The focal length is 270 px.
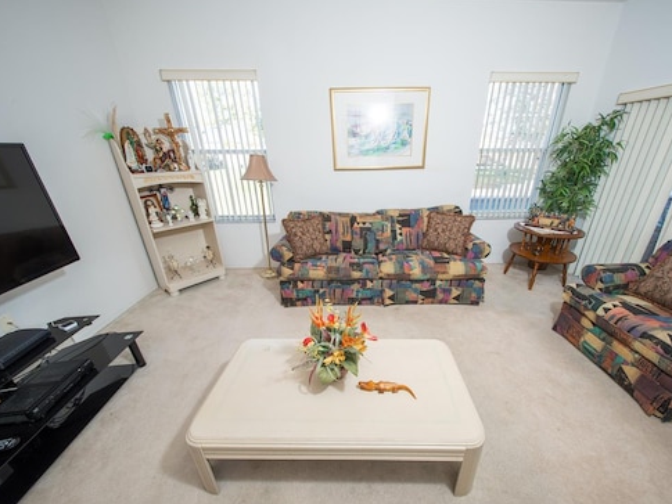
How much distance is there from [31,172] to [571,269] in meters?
4.90

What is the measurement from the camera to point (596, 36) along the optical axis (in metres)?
2.48

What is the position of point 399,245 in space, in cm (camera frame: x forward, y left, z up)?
(286, -73, 6)

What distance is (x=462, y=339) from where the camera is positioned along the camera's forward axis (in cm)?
203

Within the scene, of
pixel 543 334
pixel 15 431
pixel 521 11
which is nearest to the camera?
pixel 15 431

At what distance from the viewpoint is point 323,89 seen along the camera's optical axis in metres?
2.85

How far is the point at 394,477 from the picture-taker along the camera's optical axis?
3.94 feet

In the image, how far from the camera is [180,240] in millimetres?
3272

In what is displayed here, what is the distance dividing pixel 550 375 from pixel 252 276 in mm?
3030

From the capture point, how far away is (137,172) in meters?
2.74

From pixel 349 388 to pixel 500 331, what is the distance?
1570 millimetres

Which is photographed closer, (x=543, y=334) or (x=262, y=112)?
(x=543, y=334)

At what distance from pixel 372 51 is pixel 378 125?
67 cm

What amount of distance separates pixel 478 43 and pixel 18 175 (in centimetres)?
377

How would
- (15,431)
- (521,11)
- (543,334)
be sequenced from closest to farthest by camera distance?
(15,431) < (543,334) < (521,11)

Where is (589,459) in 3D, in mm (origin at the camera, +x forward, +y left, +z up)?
(1156, -1260, -1024)

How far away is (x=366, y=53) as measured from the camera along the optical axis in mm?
2716

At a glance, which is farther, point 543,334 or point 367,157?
point 367,157

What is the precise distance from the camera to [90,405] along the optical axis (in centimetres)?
173

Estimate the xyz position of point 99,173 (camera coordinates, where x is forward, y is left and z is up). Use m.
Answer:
(2.58, 2.02, 0.67)

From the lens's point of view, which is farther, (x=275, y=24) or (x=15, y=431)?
(x=275, y=24)

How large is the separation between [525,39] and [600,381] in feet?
10.4

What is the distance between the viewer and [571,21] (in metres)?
2.46
